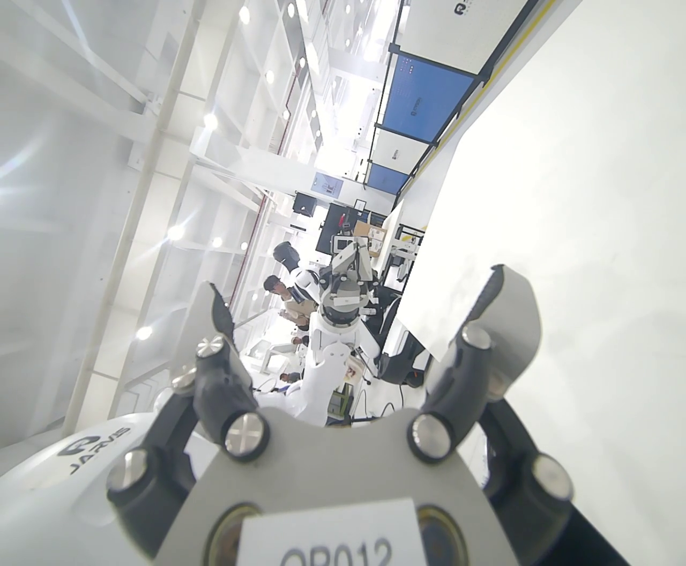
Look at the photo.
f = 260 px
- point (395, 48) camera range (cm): 257.1
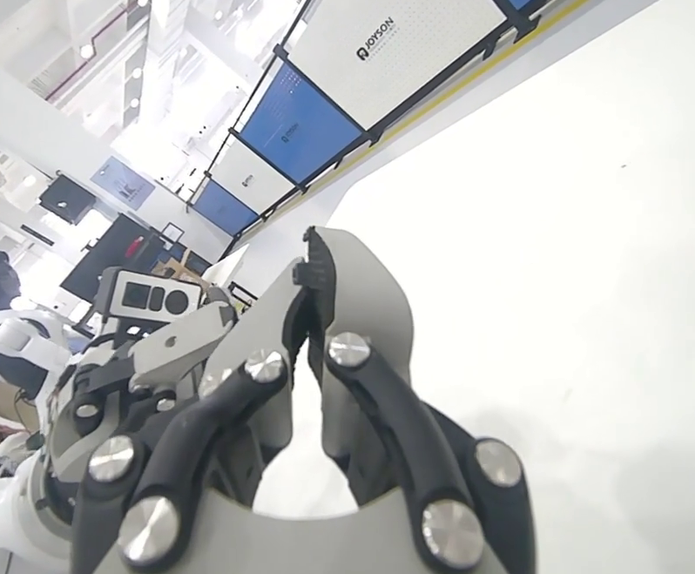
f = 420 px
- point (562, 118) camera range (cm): 39.5
